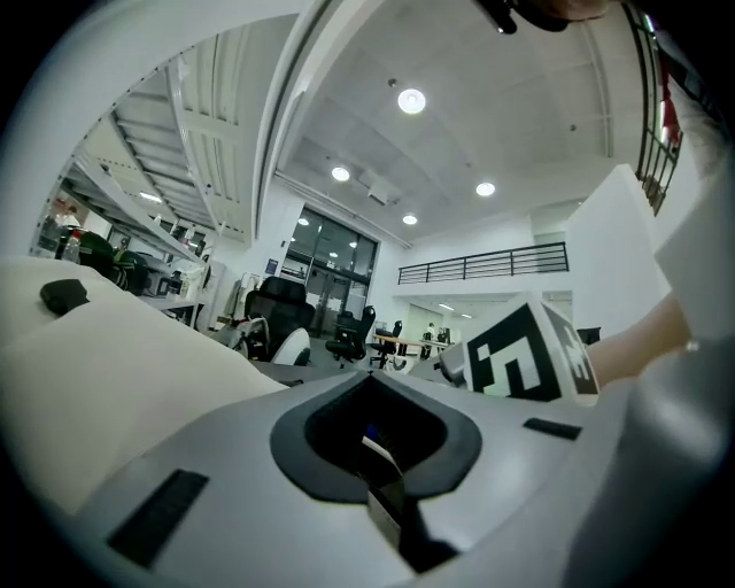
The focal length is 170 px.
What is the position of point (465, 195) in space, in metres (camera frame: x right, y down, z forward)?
(3.320, -3.132, 5.017)

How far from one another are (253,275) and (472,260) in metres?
6.75

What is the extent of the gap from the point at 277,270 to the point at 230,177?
311.8 centimetres

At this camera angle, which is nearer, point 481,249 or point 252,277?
point 252,277

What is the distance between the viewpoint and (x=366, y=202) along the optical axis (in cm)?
631.2

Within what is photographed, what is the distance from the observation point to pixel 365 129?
376.6cm

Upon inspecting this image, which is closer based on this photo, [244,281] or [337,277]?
[244,281]

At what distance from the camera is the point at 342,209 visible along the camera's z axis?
600.5 cm

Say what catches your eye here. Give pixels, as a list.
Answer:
- backpack (64, 296)

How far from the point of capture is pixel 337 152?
4.58 meters

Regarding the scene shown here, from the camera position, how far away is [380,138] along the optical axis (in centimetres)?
397.4

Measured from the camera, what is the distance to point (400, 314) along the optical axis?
7330mm

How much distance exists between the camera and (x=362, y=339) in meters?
2.44

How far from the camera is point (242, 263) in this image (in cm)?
431.9

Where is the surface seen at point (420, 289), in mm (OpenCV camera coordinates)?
(2025, 80, 6440)

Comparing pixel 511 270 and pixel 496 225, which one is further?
pixel 496 225

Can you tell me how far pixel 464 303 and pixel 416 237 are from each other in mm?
3745

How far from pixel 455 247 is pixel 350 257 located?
3966 millimetres
